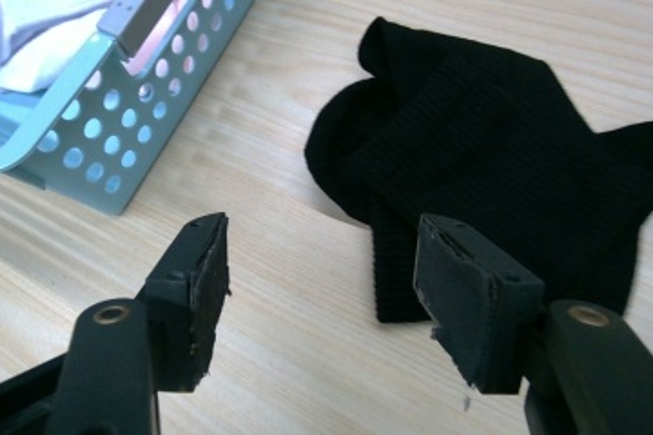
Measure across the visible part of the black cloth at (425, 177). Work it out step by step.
Real size: about 14.5 cm
Edge pixels: (310, 134), (636, 257)
Size in the image = sqrt((636 - 310)^2 + (257 - 134)^2) = 348 px
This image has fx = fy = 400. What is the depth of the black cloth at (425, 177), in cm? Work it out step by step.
Depth = focal length * real size / size in the image = 400 * 14.5 / 348 = 16.7 cm
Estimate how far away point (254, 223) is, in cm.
20.0
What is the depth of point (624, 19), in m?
0.203
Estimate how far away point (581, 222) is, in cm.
15.9
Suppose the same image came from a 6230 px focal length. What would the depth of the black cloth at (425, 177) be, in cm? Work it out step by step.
Depth = focal length * real size / size in the image = 6230 * 14.5 / 348 = 259.6 cm
